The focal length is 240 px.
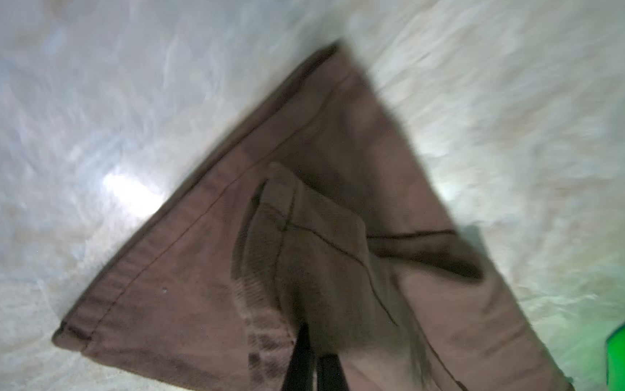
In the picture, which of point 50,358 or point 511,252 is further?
point 511,252

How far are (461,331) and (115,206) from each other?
298mm

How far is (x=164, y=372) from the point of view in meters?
0.175

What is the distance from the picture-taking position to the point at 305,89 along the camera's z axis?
11.7 cm

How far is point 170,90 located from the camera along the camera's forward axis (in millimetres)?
107

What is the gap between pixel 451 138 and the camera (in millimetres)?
153

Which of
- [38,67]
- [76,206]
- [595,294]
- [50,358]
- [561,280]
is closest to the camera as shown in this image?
[38,67]

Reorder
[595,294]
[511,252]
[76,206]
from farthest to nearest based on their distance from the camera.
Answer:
[595,294]
[511,252]
[76,206]

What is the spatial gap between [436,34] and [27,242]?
225 millimetres

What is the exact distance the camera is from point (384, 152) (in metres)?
0.144

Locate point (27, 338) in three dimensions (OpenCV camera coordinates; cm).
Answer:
(-16.7, 7.8, 14.0)

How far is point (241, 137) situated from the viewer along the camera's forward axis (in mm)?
123

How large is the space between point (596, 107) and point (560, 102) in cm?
3.6

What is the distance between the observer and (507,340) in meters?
0.260

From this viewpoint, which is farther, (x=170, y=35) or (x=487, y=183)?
(x=487, y=183)

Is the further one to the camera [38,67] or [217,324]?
[217,324]

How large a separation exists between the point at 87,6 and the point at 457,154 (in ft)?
0.637

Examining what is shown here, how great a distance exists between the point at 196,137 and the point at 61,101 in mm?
51

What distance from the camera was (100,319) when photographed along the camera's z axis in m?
0.143

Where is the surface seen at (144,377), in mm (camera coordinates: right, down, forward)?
(-123, 124, 175)

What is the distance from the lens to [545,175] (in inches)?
7.46

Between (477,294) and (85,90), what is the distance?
28.7 cm

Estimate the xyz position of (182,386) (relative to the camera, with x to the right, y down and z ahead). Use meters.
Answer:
(-0.100, 0.137, 0.184)
